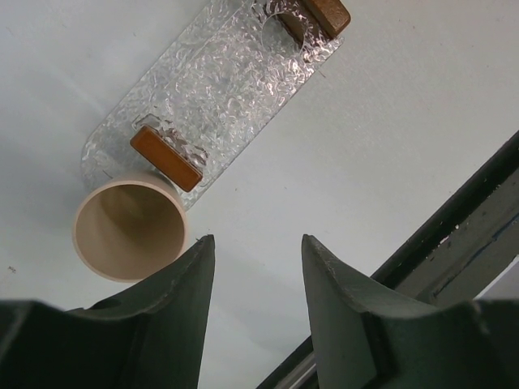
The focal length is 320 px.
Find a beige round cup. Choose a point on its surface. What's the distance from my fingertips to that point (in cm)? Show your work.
Where the fingertips would meet: pixel (258, 234), depth ~ 14.9 cm
Beige round cup: pixel (130, 224), depth ~ 30.1 cm
Ahead = object depth - fingertip depth = 30.1 - 14.9 = 15.2 cm
Right of the fingertips ~ -12.3 cm
Down from the fingertips ~ 0.9 cm
Distance = sqrt(ahead**2 + right**2 + down**2) = sqrt(15.2**2 + (-12.3)**2 + 0.9**2) = 19.6 cm
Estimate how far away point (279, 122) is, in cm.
33.6
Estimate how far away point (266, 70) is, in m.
0.32
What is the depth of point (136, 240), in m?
0.28
